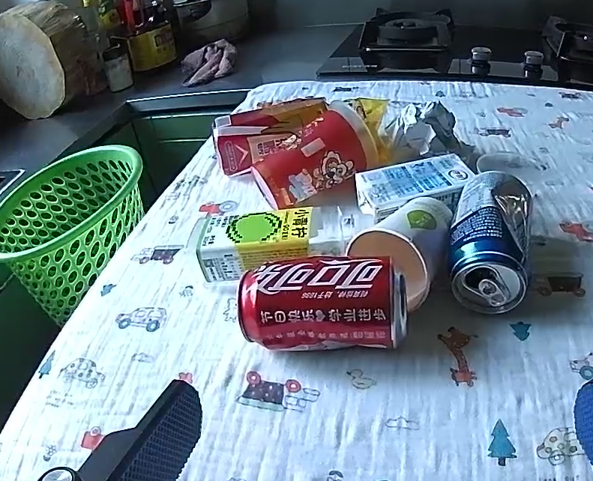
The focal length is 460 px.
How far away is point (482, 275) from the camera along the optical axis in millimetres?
308

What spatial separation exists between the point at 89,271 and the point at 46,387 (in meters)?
0.24

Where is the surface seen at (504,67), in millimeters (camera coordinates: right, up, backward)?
(399, 352, -804)

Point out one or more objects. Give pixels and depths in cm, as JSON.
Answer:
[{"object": "paper cup", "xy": [401, 243], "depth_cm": 31.3}]

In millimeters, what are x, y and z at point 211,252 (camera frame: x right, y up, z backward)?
(-73, -10, -388)

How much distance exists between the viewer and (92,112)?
3.158ft

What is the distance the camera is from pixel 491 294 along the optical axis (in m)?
0.31

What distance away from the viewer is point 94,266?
1.858ft

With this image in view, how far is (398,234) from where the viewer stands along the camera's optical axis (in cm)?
31.0

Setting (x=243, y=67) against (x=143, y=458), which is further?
(x=243, y=67)

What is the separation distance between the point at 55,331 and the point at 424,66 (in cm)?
88.5

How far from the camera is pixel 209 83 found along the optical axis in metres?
0.95

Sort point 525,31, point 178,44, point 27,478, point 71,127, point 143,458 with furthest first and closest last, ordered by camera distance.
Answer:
point 178,44
point 525,31
point 71,127
point 27,478
point 143,458

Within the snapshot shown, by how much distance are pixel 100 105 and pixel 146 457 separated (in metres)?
1.08

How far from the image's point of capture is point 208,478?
10.64 inches

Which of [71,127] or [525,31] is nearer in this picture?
[71,127]

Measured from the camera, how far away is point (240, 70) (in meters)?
0.99

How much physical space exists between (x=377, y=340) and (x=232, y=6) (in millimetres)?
1105
